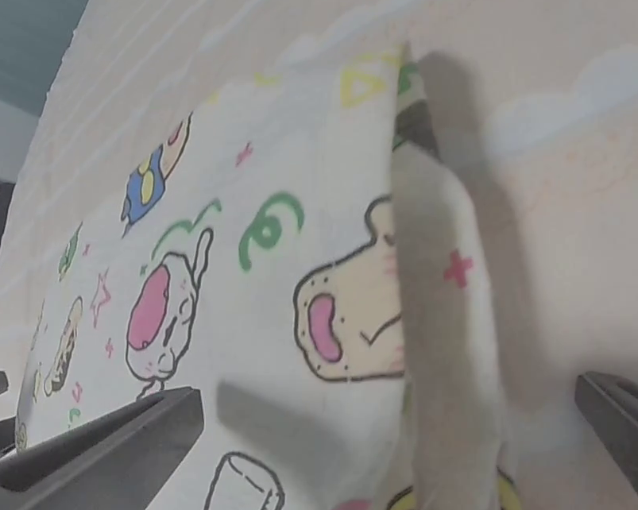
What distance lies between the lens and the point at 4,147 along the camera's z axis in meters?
1.980

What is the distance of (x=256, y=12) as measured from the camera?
8.46 inches

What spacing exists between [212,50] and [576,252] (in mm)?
242

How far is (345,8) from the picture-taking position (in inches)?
6.23

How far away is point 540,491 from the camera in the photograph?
77mm

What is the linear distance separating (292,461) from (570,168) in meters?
0.095

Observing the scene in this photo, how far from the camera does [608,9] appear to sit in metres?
0.082

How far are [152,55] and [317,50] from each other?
0.815ft

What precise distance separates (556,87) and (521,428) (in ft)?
0.281

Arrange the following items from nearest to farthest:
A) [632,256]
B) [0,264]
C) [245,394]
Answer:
[632,256], [245,394], [0,264]

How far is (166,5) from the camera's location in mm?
367

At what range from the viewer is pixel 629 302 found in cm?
7.3

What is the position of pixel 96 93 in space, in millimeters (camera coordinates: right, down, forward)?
(-281, -189, 459)

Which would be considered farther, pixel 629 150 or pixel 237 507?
pixel 237 507

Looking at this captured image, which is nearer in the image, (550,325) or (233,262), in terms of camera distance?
(550,325)

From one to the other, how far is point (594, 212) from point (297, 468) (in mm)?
89

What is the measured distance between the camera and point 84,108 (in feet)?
1.596

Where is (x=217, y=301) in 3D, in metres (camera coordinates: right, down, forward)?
(-0.026, 0.012, 0.107)

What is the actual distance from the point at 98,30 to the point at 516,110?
81.6 centimetres

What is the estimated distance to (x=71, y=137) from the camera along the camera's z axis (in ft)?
1.608

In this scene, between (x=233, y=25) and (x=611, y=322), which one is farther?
(x=233, y=25)

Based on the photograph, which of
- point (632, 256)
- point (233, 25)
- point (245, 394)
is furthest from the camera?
point (233, 25)

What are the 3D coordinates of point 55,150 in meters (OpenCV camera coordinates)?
(-0.397, -0.141, 0.554)
